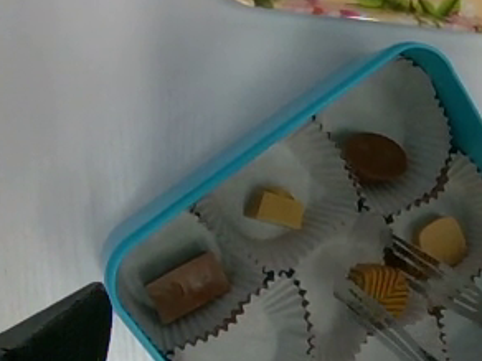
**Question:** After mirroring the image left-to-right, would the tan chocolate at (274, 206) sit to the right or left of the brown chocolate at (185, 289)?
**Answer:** left

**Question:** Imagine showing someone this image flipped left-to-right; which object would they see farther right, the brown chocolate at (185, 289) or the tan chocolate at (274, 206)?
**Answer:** the brown chocolate

